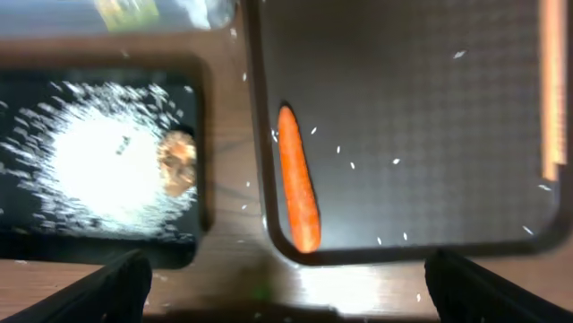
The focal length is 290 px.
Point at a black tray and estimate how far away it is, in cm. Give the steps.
Pixel: (403, 74)
Opposite edges: (256, 135), (539, 118)
Apparent span = √((539 - 256)² + (135 - 118)²) = 284 px
True span ≈ 26.7 cm
Distance from the camera = focal length · true span / apparent span = 290 · 26.7 / 284 = 27.3 cm
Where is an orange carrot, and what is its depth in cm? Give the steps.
Pixel: (303, 210)
Opposite edges: (285, 106), (309, 251)
Apparent span = √((309 - 285)² + (251 - 106)²) = 147 px
True span ≈ 14.9 cm
Distance from the camera = focal length · true span / apparent span = 290 · 14.9 / 147 = 29.4 cm
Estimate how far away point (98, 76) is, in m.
0.295
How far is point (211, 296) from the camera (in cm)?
31.9
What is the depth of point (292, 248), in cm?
30.1
